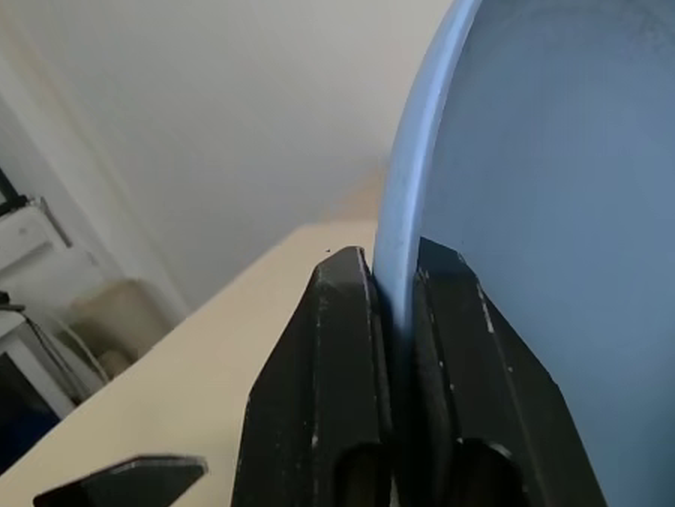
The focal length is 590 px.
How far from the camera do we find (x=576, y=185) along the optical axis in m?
0.146

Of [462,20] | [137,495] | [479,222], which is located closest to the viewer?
[462,20]

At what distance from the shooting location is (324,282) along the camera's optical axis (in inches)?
2.98

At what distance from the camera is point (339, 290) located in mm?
74

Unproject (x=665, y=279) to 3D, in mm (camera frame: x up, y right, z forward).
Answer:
(-7, 95, 172)

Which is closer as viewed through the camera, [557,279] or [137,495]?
[557,279]

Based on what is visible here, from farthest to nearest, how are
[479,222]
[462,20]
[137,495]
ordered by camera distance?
[137,495], [479,222], [462,20]

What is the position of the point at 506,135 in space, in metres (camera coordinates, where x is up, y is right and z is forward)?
(0.025, 0.036, 0.127)

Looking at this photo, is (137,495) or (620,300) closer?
(620,300)

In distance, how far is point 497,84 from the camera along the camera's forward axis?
12.2 centimetres

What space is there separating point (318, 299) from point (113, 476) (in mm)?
226

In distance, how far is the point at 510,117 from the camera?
0.418 ft

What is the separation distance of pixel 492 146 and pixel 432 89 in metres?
0.046

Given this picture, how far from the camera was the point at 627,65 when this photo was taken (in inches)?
6.06

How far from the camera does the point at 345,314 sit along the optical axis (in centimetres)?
7.1

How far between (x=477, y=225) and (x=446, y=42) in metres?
0.045

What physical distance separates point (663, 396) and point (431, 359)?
0.434ft

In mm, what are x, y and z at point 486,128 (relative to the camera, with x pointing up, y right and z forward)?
(26, 31, 122)

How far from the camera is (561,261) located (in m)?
0.141

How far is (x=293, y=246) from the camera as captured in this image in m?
0.747

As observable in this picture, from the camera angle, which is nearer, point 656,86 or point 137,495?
point 656,86

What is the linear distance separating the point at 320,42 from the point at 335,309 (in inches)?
32.28
